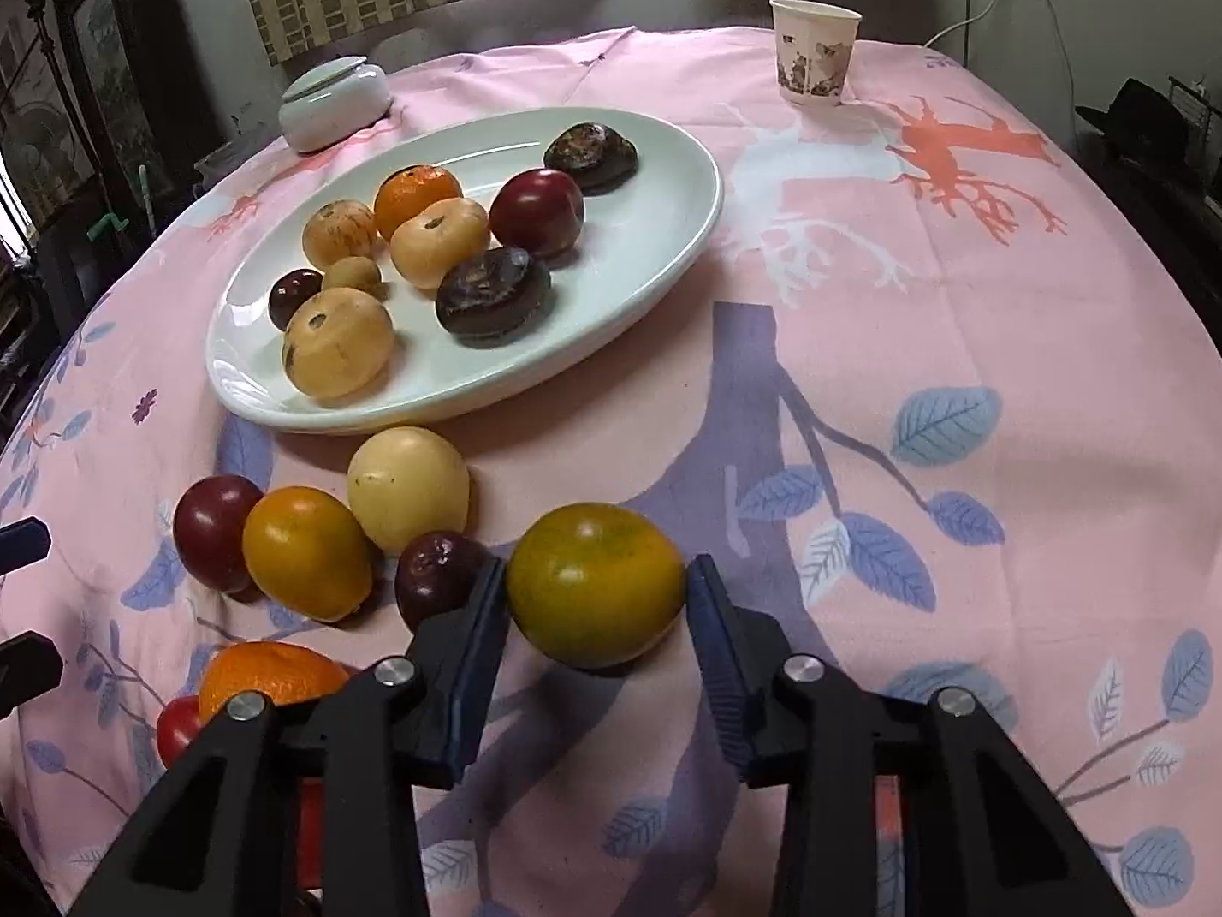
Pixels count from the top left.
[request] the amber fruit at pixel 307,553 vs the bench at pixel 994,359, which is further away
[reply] the bench
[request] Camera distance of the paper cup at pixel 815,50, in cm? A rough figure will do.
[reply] 29 cm
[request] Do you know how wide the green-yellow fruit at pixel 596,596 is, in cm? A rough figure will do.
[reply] 4 cm
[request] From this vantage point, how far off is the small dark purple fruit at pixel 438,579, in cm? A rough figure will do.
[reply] 12 cm
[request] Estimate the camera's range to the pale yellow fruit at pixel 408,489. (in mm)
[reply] 131 mm
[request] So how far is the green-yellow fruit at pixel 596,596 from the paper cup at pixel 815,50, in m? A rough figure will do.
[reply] 0.40 m
